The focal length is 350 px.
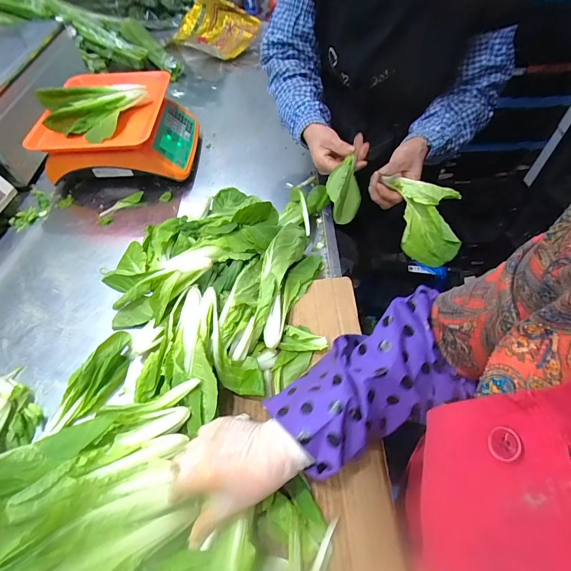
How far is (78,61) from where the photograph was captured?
913 mm

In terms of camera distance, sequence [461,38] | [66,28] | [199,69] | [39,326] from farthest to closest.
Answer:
[199,69], [66,28], [461,38], [39,326]

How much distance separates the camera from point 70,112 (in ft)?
2.106

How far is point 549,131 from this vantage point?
1422 mm

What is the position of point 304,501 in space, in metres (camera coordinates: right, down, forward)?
(0.020, 0.235, 0.377)

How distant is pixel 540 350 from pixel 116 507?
390 mm

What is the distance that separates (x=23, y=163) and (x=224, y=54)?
0.736 metres

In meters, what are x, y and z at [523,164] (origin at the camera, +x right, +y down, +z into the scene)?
(1.042, -0.529, 1.527)

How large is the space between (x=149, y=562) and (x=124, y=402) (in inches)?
7.62

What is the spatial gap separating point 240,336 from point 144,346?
0.142m

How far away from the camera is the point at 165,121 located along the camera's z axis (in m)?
0.726

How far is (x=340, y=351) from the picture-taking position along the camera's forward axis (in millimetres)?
353

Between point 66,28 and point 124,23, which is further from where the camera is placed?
point 124,23

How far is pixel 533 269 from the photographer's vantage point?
0.815ft

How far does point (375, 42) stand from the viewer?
23.11 inches

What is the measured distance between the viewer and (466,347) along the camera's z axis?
30.9cm

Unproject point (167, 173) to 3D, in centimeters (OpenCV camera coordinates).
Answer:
(-23.6, -22.3, 69.7)

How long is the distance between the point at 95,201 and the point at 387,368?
0.660 metres

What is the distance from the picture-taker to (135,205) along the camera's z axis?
2.302 feet

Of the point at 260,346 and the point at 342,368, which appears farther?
the point at 260,346

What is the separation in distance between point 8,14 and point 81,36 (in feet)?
0.535

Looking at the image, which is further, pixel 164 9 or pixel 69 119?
pixel 164 9

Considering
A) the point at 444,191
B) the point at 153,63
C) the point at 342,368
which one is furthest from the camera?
the point at 153,63
